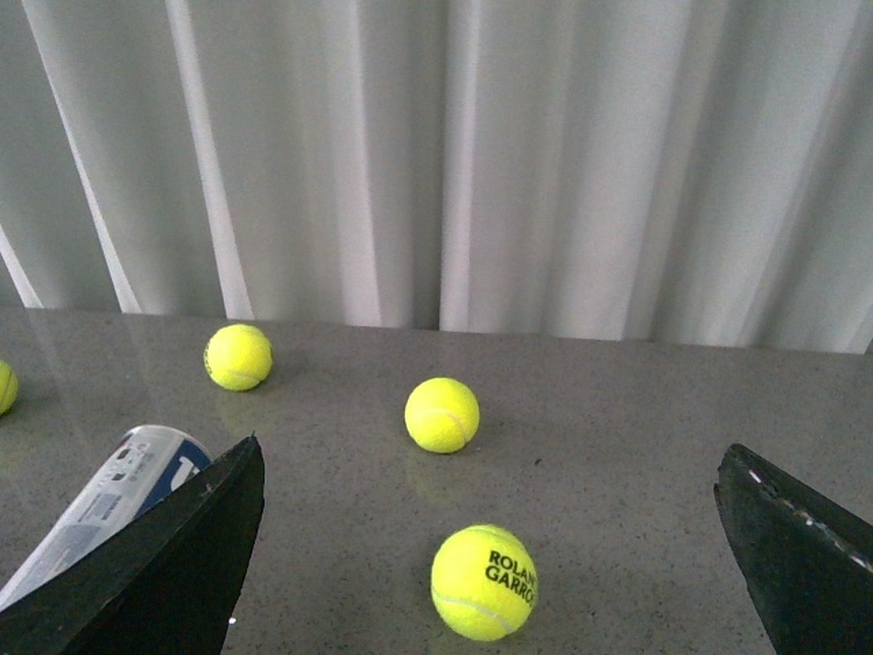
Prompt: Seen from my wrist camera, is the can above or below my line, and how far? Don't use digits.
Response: fifteen centimetres down

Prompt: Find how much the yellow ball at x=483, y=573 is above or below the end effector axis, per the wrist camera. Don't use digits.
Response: twenty-two centimetres down

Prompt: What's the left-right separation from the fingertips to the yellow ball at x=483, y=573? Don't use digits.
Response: two centimetres to the right

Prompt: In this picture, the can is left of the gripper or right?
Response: left

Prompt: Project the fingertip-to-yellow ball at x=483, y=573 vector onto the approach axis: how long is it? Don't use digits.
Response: thirteen centimetres

